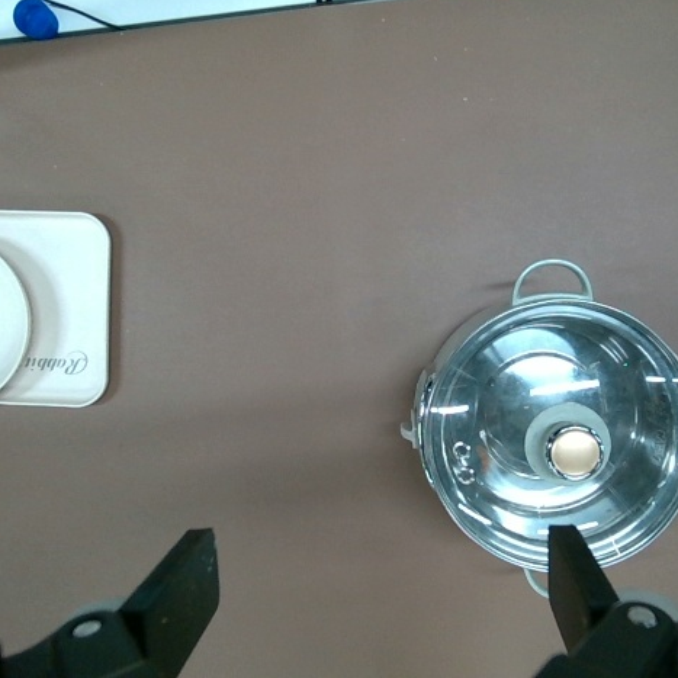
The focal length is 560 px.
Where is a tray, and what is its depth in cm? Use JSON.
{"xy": [57, 250], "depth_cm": 63.6}
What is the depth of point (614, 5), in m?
0.614
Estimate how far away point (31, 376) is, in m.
0.639
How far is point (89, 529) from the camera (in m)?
0.650
